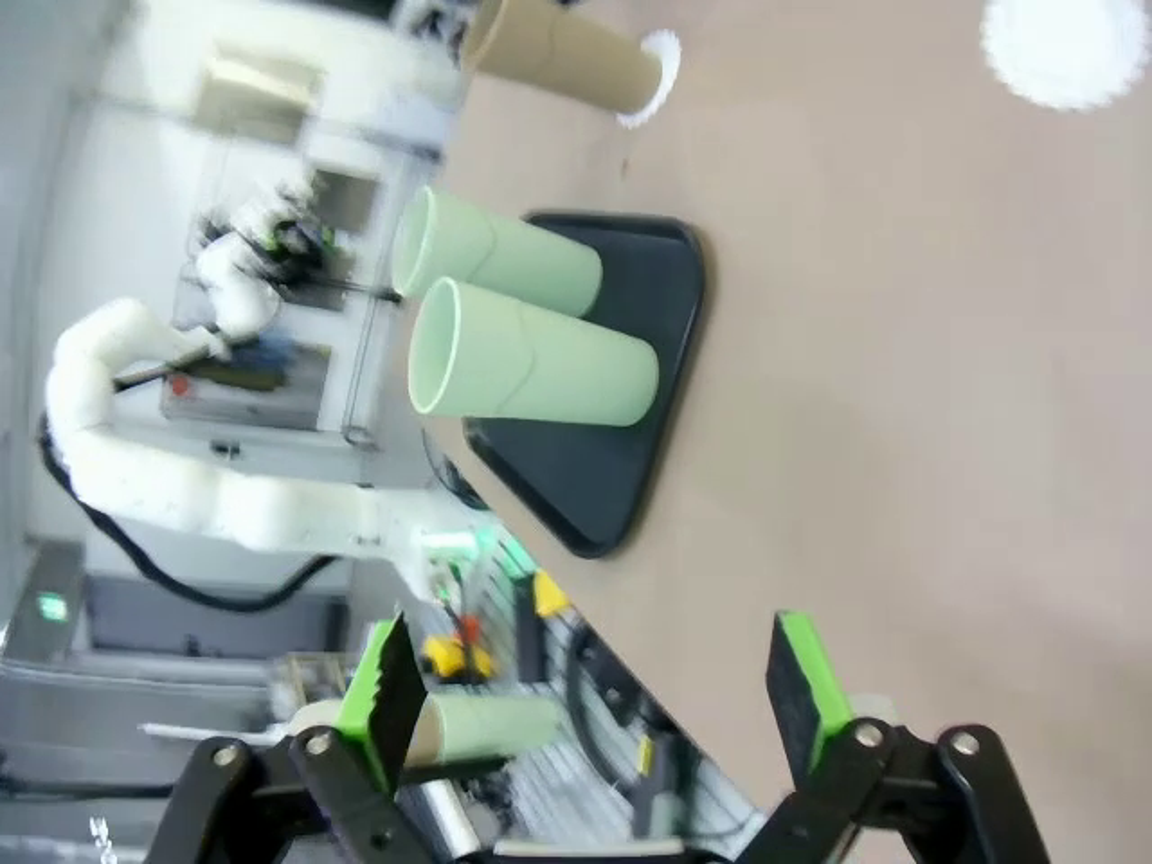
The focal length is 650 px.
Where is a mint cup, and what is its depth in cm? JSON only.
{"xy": [490, 355], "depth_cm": 37.8}
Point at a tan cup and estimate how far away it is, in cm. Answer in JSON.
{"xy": [533, 44], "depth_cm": 42.8}
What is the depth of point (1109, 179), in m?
0.20
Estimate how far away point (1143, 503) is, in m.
0.19
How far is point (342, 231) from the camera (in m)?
3.80
